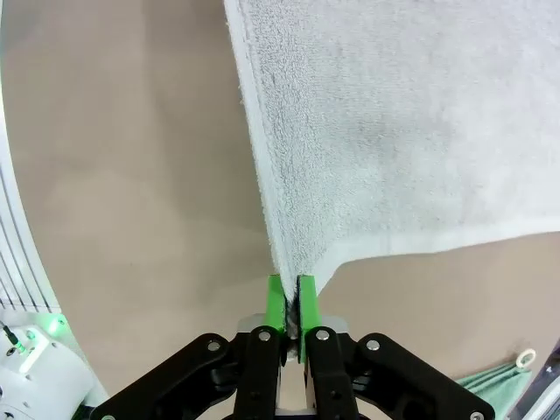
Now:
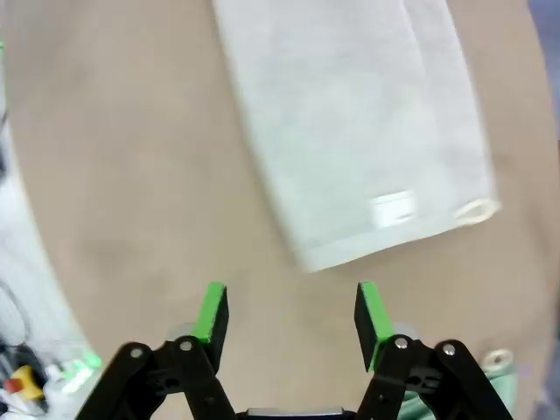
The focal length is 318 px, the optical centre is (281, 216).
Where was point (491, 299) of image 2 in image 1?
[539, 304]
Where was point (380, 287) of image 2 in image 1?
[477, 285]
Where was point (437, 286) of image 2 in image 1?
[514, 288]
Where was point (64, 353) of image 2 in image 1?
[11, 316]
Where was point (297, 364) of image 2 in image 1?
hidden
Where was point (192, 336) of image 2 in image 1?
on the gripper
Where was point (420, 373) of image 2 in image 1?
on the gripper
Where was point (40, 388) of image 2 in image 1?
out of view
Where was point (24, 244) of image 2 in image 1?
out of view
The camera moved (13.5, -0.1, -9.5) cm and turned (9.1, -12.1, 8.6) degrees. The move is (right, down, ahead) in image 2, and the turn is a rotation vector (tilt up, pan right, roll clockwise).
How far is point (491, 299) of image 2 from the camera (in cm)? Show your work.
In image 1: (539, 304)
Lens distortion: too large to triangulate
Depth by eye ≈ 27.6 cm
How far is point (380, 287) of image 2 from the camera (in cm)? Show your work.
In image 1: (477, 285)
Lens distortion: too large to triangulate
Depth by eye ≈ 28.1 cm
